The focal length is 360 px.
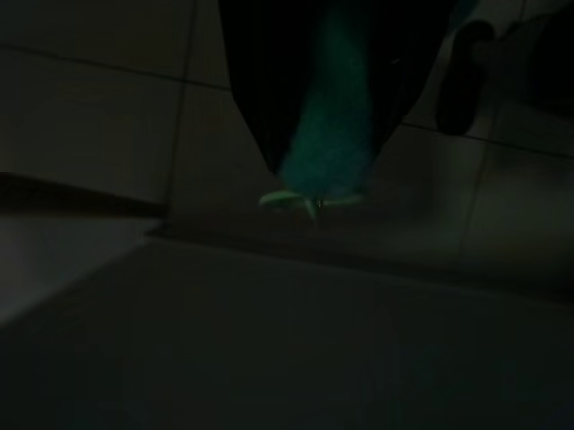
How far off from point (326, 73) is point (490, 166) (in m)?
0.706

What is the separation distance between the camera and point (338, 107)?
0.232 ft

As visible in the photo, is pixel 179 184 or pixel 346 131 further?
pixel 179 184

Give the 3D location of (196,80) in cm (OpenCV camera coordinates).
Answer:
(-16.0, -25.1, 63.0)

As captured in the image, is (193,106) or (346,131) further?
(193,106)

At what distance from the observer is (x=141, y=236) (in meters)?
0.687

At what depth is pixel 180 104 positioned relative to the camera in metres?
0.640

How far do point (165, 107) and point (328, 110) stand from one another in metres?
0.642

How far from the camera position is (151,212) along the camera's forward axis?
665 mm

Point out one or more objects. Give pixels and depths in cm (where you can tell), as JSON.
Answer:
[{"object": "keys", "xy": [323, 124], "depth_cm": 7.4}, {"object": "tiled floor", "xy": [90, 107]}]

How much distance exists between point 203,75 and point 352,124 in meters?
0.624

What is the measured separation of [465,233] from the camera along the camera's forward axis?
704 mm

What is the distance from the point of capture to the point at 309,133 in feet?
0.249

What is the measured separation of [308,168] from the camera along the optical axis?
83 mm

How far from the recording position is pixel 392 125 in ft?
0.244

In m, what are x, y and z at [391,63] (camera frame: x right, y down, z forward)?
(0.019, -0.029, 0.065)
